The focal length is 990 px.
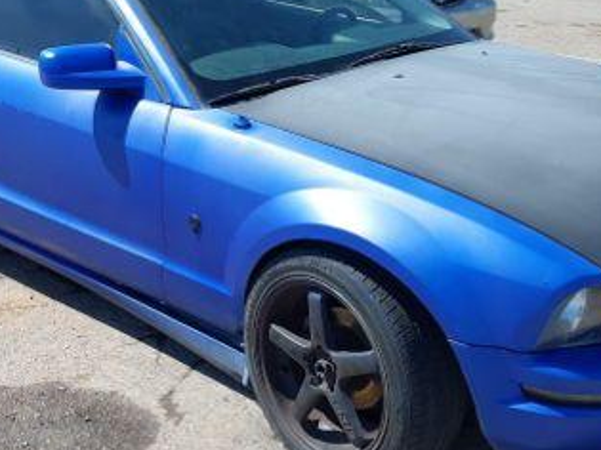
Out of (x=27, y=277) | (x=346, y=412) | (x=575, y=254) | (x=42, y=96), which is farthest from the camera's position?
(x=27, y=277)

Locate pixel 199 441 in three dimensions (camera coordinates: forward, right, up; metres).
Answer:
(3.24, -0.33, -0.70)

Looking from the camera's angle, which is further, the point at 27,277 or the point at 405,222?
the point at 27,277

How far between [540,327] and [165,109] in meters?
1.45

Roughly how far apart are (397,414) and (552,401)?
1.38 feet

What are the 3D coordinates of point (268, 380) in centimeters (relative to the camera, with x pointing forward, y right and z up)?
(312, -10, -48)

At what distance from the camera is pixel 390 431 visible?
107 inches

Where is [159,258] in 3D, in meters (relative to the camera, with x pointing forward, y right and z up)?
(3.34, -0.47, -0.11)

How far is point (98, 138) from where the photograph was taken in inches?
134

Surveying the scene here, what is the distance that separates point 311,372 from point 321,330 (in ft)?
0.56

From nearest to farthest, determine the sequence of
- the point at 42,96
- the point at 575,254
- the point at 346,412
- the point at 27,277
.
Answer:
the point at 575,254
the point at 346,412
the point at 42,96
the point at 27,277

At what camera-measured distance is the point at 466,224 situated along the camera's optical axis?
2.53 m

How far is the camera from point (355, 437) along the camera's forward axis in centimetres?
289

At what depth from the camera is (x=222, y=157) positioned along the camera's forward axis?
9.97 feet

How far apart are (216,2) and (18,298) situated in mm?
1634

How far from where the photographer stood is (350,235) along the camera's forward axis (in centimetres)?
266

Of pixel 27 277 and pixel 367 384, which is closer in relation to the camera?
pixel 367 384

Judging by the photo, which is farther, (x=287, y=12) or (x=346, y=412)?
(x=287, y=12)

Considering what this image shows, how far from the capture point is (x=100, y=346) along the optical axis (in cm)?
389

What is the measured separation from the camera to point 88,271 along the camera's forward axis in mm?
3795

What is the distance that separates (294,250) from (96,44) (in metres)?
1.02

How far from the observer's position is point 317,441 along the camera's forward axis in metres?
3.03

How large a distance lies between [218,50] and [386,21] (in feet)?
2.81
